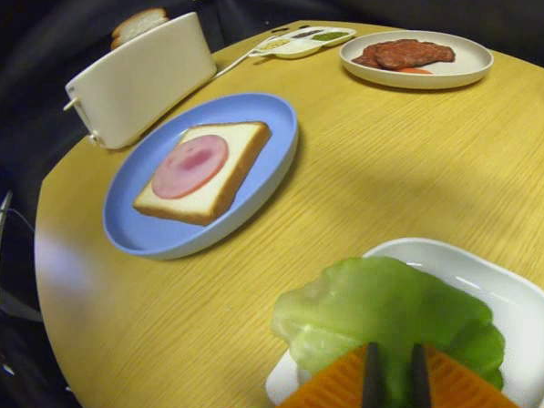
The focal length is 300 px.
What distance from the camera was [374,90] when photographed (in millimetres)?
311

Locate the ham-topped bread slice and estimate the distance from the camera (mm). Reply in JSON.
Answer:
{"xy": [203, 171], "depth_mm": 252}

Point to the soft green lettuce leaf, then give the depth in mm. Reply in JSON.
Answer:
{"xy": [382, 310], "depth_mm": 130}

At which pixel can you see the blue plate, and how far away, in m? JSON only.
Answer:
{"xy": [154, 233], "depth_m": 0.254}

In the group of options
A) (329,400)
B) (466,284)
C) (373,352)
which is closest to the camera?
(329,400)

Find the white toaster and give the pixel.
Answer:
[141,91]

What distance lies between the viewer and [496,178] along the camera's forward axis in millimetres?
181

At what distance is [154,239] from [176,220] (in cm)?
2.8

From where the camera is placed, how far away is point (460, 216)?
0.17 meters

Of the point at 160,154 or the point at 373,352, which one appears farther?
the point at 160,154

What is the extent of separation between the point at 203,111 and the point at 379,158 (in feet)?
0.71

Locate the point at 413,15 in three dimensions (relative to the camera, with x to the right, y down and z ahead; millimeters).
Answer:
(228, -469, 463)

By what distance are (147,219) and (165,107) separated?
234mm

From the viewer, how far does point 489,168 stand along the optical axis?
7.45 inches

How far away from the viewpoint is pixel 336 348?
0.13 meters

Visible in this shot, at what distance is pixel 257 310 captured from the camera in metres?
0.18

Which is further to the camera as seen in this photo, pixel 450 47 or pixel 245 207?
pixel 450 47

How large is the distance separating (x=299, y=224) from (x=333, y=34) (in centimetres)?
45.9

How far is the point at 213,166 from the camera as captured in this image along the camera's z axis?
0.25 m

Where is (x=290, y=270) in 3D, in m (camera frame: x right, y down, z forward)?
(0.011, 0.049, 0.193)

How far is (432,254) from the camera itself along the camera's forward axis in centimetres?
15.6
